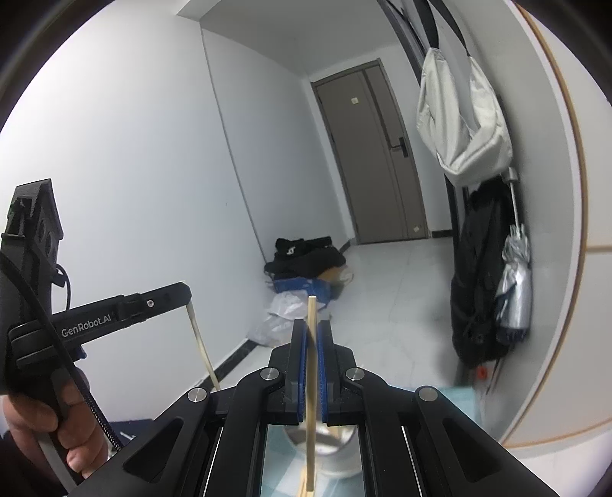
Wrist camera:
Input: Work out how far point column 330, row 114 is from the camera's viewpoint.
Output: 224.7 cm.
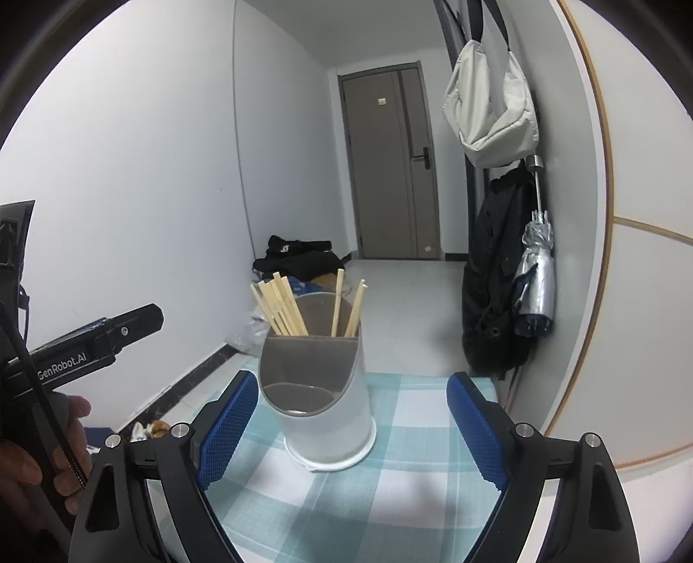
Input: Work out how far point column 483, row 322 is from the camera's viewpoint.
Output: 50.1 cm.
